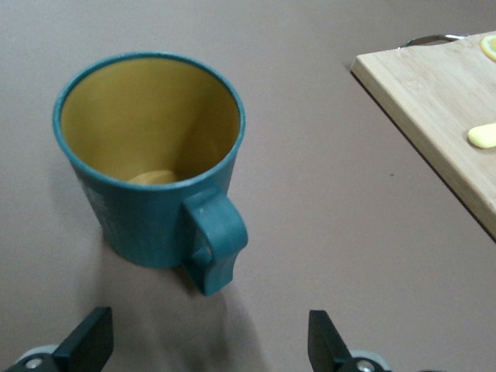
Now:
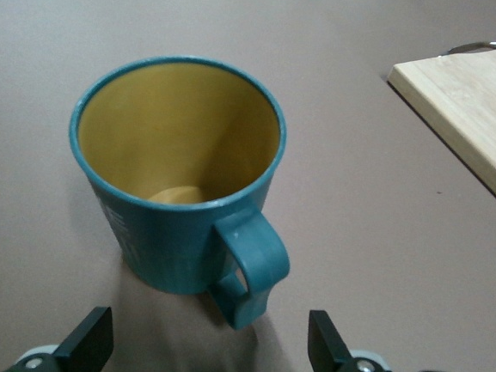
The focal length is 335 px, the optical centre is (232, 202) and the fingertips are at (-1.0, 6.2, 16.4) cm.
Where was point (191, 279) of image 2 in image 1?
[165, 253]
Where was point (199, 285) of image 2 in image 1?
[174, 259]
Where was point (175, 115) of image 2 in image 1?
[149, 106]
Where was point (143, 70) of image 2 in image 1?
[118, 65]
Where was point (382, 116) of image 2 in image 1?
[344, 104]
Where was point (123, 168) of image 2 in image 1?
[103, 154]
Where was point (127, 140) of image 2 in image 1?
[106, 128]
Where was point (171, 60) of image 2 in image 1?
[144, 55]
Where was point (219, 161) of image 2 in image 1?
[191, 146]
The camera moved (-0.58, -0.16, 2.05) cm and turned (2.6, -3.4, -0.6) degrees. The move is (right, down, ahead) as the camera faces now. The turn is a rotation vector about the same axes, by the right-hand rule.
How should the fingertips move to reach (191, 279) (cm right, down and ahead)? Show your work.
Match in image 1: (165, 253)
Lens distortion: small
Without the rotation = (165, 253) rotated by (-2.6, 3.4, 0.6) degrees = (184, 267)
Parallax in y = 267 - 279 = -12 px
Pixels from centre = 267 - 202 = 65 px
Depth = (focal length × move down - pixels from centre × move ahead) / parallax = (335 × (-0.16) - 65 × 2.05) / (-12) = (-53.6 - 133.25) / (-12) = -186.85 / (-12) = 15.6 cm
Right of the camera = (x - centre x) × depth / focal length = (191 - 232) × 15.6 / 335 = -1.9 cm
Down from the camera = (y - centre y) × depth / focal length = (279 - 202) × 15.6 / 335 = 3.6 cm
From the fingertips = (right, down, depth) - fingertips = (-1.9, 3.6, 15.6) - (-1.0, 6.2, 16.4) = (-0.9, -2.6, -0.8) cm
Between the fingers? no
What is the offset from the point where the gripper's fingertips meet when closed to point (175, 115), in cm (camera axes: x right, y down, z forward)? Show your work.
Match in image 1: (149, 106)
Lens distortion: small
Without the rotation = (149, 106) rotated by (-2.6, 3.4, 0.6) degrees = (172, 123)
Parallax in y = 123 - 115 = 8 px, too small to triangulate
Estimated depth ≈ 17.0 cm
Right of the camera = (x - centre x) × depth / focal length = (175 - 232) × 17.0 / 335 = -2.9 cm
Down from the camera = (y - centre y) × depth / focal length = (115 - 202) × 17.0 / 335 = -4.4 cm
From the fingertips = (right, down, depth) - fingertips = (-2.9, -4.4, 17.0) - (-1.0, 6.2, 16.4) = (-1.9, -10.6, 0.6) cm
Between the fingers? no
